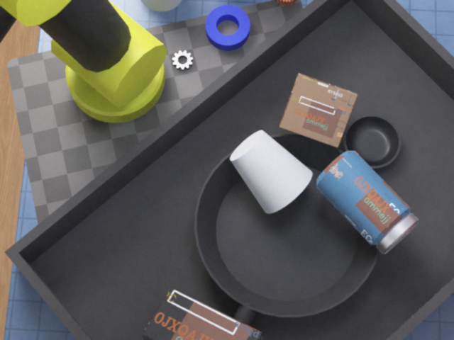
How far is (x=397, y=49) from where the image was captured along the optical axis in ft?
4.436

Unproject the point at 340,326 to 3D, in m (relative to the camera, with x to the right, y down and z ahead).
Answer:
(0.145, 0.200, 1.241)

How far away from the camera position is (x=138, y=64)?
1.207m

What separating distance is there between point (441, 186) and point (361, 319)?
21.1 centimetres

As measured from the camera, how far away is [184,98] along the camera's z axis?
1.334 metres

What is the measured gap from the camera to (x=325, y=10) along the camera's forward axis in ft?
4.341

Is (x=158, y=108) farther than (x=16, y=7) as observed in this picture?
Yes

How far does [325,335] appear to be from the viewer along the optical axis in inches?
48.73

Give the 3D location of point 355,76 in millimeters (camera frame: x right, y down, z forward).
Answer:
(176, -130, 1340)

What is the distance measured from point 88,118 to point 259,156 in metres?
0.265

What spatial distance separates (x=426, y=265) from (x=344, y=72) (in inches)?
11.31

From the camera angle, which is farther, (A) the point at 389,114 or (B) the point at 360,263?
(A) the point at 389,114

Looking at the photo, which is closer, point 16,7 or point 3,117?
point 16,7

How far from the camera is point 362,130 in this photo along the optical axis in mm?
1313

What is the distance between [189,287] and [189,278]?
1.3 centimetres

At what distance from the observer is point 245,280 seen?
1254 mm

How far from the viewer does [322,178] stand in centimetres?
119.7

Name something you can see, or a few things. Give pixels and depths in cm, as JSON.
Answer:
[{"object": "bowl", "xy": [373, 139], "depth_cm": 130.9}]
